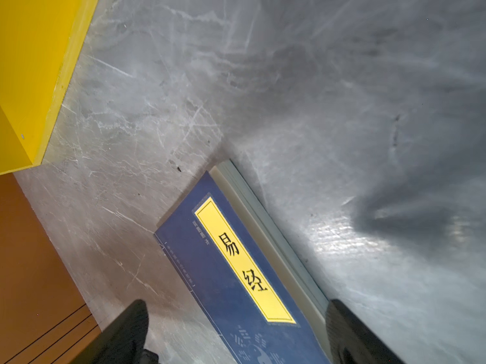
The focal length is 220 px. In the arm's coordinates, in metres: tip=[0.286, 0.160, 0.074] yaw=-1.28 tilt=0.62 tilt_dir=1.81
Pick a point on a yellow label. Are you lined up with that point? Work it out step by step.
Yellow label: at (245, 263)
Where the gripper would land if it went straight down: (285, 239)
Gap right in the image ≈ -0.021 m
Gap up in the image ≈ -0.021 m
Image right, in the arm's axes = (cos(yaw), sin(yaw)) = (cos(-1.28), sin(-1.28)) = (0.287, -0.958)
Image up, in the arm's axes = (-sin(yaw), cos(yaw)) = (0.958, 0.287)
Move = gap right * image right + gap up * image up = -0.021 * (0.287, -0.958) + (-0.021) * (0.958, 0.287) = (-0.026, 0.014) m
Target = tip + move = (0.286, 0.160) + (-0.026, 0.014) = (0.260, 0.174) m
Distance to move = sqrt((-0.026)^2 + 0.014^2) = 0.030 m
Lined up (within 0.02 m)? 0.030 >= 0.02, so no
